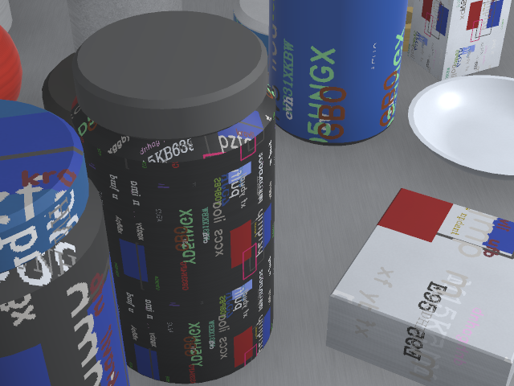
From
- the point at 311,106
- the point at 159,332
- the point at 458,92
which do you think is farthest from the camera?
the point at 458,92

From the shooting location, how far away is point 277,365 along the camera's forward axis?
0.342 metres

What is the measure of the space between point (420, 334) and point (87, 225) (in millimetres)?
159

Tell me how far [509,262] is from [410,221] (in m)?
0.046

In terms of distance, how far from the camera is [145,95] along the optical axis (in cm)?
25.4

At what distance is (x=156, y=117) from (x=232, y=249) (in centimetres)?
6.1

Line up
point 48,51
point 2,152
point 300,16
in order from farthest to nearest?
point 48,51, point 300,16, point 2,152

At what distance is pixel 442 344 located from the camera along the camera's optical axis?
31.5 centimetres

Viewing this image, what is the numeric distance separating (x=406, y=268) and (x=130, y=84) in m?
0.146

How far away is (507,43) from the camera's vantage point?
55.9cm

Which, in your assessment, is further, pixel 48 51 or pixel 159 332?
pixel 48 51

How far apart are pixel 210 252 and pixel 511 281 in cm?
12.9

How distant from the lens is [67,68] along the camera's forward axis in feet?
1.526

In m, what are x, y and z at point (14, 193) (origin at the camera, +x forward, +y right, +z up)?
(0.189, -0.055, 0.000)

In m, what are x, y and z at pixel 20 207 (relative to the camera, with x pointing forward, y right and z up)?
(0.185, -0.053, -0.003)

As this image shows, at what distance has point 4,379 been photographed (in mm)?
203

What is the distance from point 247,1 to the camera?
0.532 metres

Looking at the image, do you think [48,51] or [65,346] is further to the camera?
[48,51]

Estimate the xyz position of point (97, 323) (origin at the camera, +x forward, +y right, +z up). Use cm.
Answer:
(21.8, -4.2, -3.4)

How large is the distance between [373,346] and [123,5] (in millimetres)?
200

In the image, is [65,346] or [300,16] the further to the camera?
[300,16]

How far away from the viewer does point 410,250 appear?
350mm

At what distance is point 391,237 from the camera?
0.357 meters
